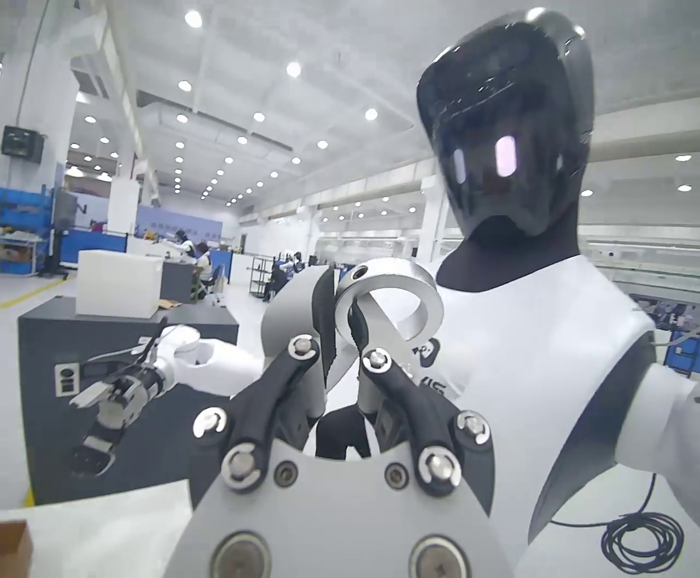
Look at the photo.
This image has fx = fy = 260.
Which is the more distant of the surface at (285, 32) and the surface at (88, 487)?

the surface at (285, 32)

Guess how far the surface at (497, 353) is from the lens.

~0.7 feet

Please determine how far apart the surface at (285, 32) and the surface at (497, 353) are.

~17.3 feet

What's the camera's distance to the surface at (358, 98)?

~15.6 feet

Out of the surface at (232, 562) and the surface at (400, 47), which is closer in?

the surface at (232, 562)

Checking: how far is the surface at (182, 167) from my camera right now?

~22.5 feet

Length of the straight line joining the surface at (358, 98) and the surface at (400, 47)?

~4.1 feet

